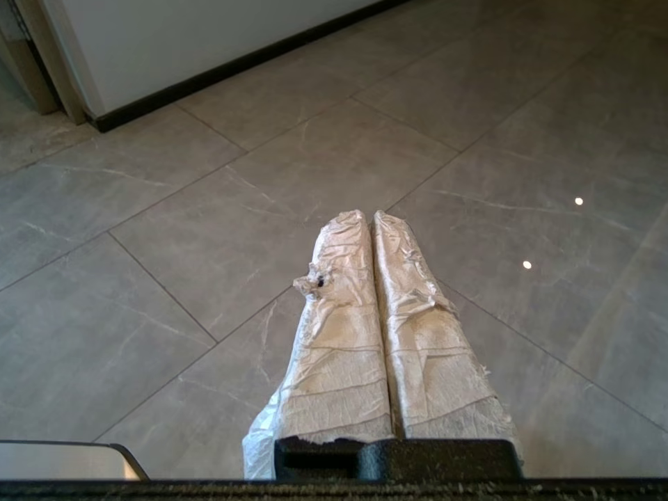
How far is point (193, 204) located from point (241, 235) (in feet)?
0.542

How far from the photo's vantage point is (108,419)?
721 mm

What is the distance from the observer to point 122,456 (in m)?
0.447

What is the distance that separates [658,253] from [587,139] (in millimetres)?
438

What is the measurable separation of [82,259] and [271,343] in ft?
1.512

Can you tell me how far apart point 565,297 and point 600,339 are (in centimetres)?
10.4

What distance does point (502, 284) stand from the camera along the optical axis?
36.87 inches

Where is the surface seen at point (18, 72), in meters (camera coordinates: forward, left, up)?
(1.212, 0.866, 0.490)

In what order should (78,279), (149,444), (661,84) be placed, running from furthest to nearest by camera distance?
(661,84) > (78,279) > (149,444)

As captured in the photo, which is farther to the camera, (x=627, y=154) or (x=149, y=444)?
(x=627, y=154)

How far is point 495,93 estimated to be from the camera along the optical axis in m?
1.466

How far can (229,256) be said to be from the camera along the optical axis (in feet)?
3.163

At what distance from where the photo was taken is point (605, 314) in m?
0.897

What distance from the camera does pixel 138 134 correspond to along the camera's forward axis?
49.31 inches

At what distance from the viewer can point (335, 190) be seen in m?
1.116

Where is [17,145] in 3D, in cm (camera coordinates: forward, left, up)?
(121.0, 86.8, 28.7)

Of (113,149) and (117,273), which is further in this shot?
(113,149)

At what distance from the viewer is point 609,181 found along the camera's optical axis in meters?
1.180

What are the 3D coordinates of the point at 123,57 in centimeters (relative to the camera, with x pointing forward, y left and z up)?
(119.4, 56.6, 51.8)

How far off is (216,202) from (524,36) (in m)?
1.449

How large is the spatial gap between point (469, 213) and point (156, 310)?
28.69 inches

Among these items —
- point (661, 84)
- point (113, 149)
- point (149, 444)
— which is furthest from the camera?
point (661, 84)

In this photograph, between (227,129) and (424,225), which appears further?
(227,129)
